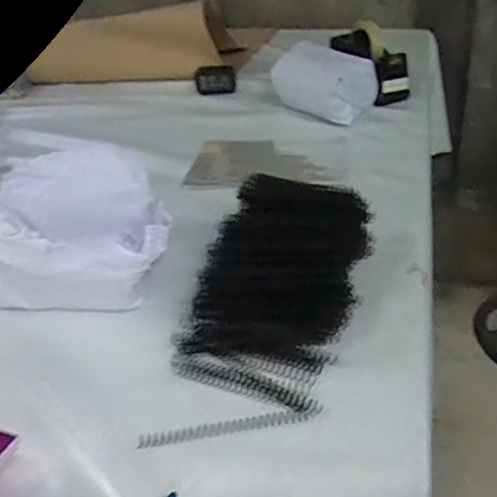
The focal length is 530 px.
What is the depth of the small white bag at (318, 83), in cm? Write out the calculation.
Endpoints: (272, 66), (375, 99)
Real size ≈ 20.8 cm
Size in pixels = √((375 − 272)² + (99 − 66)²) = 108 px
Depth = focal length × real size / size in pixels = 530 × 20.8 / 108 = 102.1 cm
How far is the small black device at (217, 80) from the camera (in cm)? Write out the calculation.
Endpoints: (193, 80), (236, 80)
Real size ≈ 9.4 cm
Size in pixels = 236 − 193 = 43 px
Depth = focal length × real size / size in pixels = 530 × 9.4 / 43 = 115.9 cm
